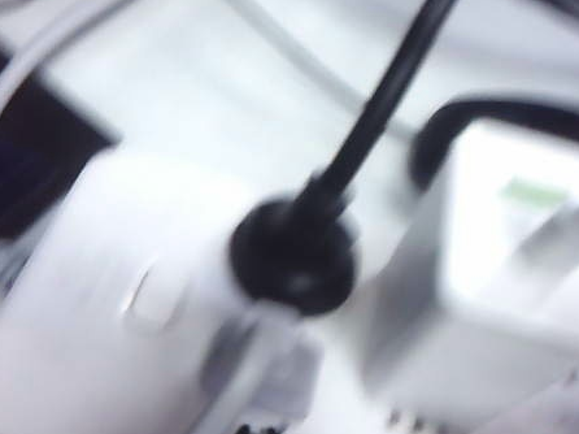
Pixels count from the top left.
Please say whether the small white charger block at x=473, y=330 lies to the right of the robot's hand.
yes
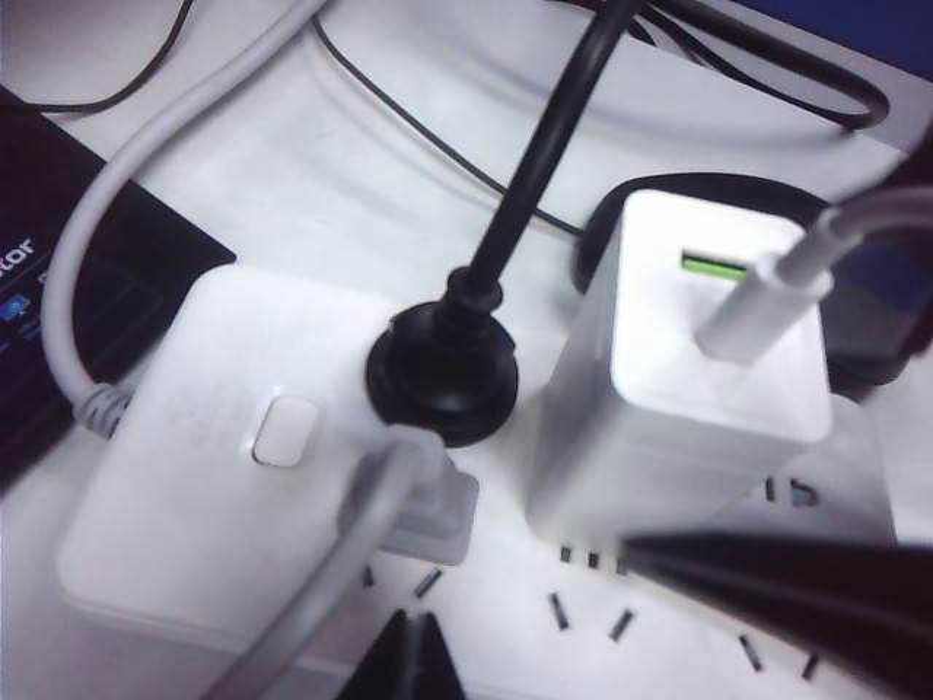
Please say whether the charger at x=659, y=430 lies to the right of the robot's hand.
yes
